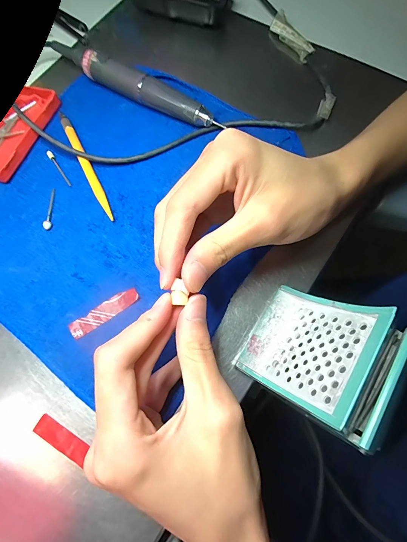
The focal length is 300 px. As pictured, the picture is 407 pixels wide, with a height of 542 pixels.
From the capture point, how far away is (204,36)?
0.347m

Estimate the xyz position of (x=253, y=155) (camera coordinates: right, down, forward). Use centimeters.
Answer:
(2.8, -6.4, 16.4)

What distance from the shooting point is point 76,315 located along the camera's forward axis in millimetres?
238

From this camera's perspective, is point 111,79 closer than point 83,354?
No

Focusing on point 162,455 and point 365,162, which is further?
point 365,162

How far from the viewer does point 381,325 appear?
0.551 feet

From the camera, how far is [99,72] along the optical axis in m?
0.296

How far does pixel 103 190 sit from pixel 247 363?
0.639 ft

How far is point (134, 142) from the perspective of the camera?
0.957 ft

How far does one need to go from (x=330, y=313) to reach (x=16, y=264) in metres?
0.255

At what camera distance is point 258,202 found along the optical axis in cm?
16.9

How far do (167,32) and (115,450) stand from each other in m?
0.418

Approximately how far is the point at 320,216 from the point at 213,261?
0.251ft

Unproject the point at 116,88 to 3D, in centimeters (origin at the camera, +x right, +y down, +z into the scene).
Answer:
(-8.8, -18.6, 30.1)

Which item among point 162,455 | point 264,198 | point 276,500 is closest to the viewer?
point 162,455

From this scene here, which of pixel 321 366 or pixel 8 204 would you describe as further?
pixel 8 204

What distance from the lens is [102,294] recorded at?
9.56 inches

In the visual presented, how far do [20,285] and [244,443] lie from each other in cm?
21.4

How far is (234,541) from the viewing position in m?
0.143

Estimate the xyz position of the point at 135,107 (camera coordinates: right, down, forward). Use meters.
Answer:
(-0.070, -0.168, 0.304)

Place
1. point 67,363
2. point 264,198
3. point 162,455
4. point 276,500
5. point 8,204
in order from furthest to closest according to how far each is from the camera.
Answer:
point 276,500 > point 8,204 > point 67,363 > point 264,198 > point 162,455

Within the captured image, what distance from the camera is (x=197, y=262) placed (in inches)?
6.45

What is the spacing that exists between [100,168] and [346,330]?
25.0 cm
